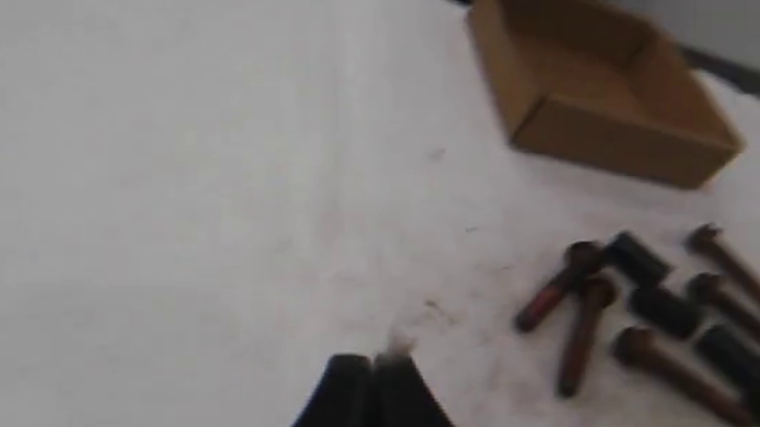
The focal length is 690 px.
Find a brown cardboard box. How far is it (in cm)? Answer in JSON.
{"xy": [595, 89], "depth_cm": 53.0}
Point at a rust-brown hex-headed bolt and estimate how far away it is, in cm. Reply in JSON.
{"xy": [635, 350], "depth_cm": 33.1}
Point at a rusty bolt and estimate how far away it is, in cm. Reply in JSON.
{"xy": [585, 257], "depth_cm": 36.2}
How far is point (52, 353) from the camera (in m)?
0.233
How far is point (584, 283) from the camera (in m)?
0.353
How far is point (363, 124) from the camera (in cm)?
38.8
